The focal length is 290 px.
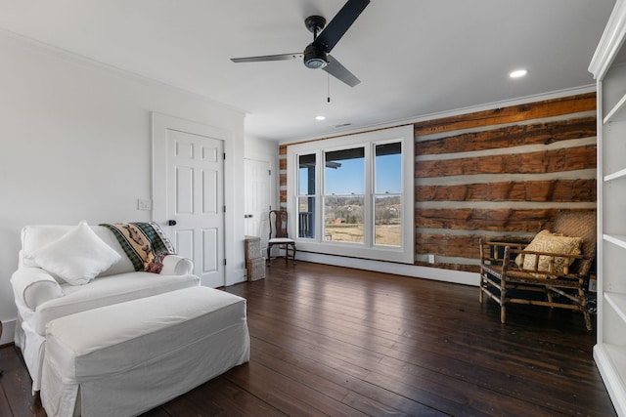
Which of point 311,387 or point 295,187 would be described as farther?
point 295,187

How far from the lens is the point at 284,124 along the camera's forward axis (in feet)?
16.4

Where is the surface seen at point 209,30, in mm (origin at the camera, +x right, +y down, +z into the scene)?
(-820, -1415, 2299)

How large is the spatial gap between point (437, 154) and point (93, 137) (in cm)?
434

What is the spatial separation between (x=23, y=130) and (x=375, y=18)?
303 centimetres

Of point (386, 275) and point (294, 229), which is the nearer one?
point (386, 275)

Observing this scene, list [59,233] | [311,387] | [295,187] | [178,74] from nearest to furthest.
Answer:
[311,387] → [59,233] → [178,74] → [295,187]

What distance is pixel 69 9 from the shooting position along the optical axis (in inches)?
81.5

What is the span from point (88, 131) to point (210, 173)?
1374 millimetres

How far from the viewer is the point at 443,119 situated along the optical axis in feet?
14.2

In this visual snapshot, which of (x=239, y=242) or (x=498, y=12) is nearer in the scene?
(x=498, y=12)

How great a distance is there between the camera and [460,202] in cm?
421

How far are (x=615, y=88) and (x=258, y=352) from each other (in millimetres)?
3216

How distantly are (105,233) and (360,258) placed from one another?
3782 millimetres

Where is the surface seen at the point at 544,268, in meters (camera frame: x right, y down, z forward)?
(2.24, 0.58, 2.80)

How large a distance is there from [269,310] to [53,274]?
1881 mm

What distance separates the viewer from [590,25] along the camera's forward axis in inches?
87.0

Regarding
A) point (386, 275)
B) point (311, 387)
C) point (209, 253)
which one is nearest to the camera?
point (311, 387)

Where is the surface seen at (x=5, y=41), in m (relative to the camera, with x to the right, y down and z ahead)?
(-2.53, -1.38, 2.38)

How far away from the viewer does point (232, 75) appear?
3.09m

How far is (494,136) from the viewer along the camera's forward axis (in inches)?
156

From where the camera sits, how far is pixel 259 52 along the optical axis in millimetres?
2635

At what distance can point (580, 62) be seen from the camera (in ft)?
9.21
